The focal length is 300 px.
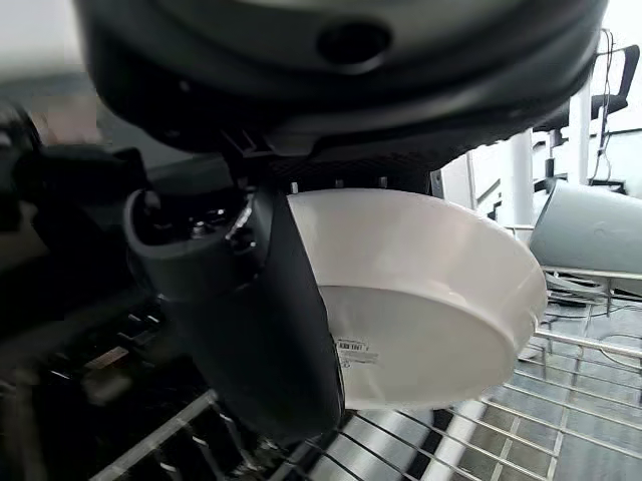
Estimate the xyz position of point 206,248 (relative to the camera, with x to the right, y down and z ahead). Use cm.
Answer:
(-1.9, -0.1, 5.1)

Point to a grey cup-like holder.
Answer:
(592, 225)

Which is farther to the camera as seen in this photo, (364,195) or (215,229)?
(364,195)

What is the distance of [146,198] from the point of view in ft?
0.185

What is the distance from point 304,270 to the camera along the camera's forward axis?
68 mm

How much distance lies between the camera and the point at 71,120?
0.413 ft

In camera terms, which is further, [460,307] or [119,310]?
[119,310]

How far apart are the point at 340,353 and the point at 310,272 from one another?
0.072 meters

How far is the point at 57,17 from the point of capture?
0.426 feet

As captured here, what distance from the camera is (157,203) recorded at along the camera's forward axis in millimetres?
56

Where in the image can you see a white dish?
[421,291]

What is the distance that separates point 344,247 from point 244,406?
5.8 centimetres

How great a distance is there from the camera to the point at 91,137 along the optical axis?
0.131m

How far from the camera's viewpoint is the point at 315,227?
10.9 cm

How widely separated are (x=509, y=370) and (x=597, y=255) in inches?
6.62

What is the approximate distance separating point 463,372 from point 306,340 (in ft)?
0.325

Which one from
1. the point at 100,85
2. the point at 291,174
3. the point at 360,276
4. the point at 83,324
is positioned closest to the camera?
the point at 100,85

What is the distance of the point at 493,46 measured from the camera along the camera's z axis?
4.2 cm

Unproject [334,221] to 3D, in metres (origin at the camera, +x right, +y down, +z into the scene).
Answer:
(0.005, -0.011, 0.109)
